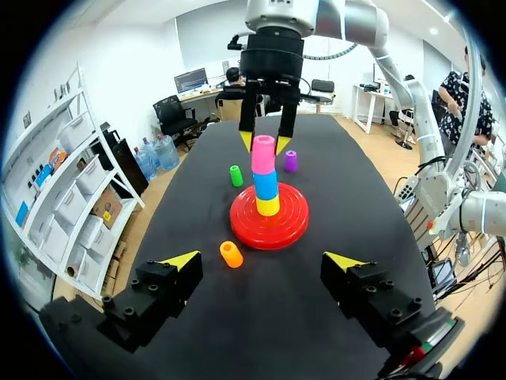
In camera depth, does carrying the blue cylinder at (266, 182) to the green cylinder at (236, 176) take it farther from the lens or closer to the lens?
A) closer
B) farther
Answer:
B
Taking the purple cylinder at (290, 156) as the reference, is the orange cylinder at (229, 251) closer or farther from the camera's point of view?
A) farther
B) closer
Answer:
B
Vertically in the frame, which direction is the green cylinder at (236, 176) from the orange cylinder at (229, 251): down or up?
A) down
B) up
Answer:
B
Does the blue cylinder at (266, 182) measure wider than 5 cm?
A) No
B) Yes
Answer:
A
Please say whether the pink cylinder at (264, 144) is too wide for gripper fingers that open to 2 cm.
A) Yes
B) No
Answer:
A
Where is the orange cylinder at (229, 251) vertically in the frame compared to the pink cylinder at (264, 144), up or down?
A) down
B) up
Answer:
A
